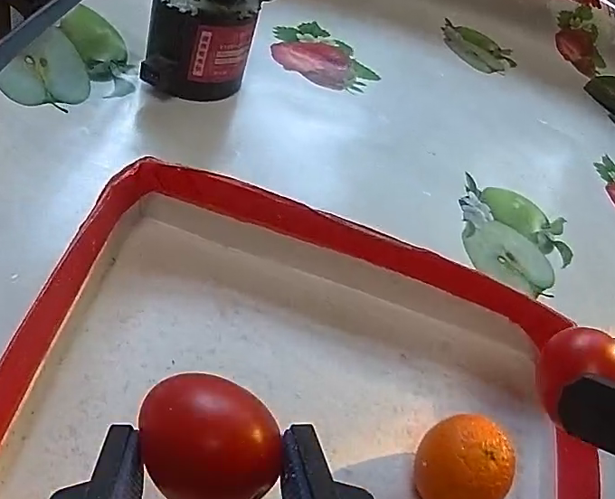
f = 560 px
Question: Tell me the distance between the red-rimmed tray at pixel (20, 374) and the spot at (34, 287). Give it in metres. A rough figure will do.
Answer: 0.05 m

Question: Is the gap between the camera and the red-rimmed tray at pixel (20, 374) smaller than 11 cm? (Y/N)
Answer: N

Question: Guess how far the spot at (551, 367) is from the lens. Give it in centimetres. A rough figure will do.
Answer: 15 cm

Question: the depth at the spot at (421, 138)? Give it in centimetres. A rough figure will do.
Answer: 34 cm

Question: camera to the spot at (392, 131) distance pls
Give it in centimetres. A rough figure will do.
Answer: 33 cm

